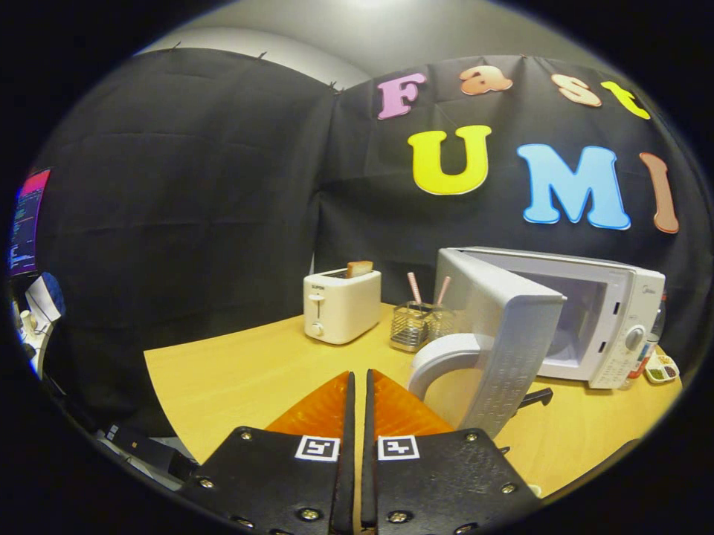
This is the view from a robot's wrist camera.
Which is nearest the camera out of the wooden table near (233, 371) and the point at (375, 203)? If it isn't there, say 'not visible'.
The wooden table near (233, 371) is closer.

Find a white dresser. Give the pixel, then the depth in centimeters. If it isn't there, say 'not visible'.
not visible

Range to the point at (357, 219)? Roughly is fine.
Looks like 94cm.

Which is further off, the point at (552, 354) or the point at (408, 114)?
The point at (408, 114) lies farther out.

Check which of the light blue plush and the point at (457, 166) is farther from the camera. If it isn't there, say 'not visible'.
not visible

